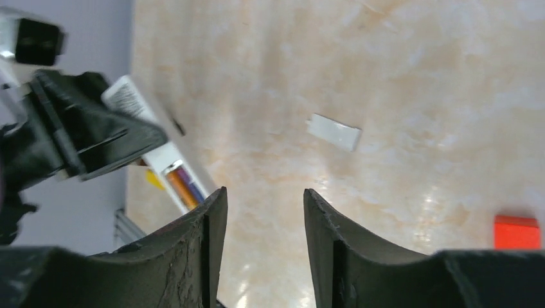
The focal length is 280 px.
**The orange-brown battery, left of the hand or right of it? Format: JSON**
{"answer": "left"}

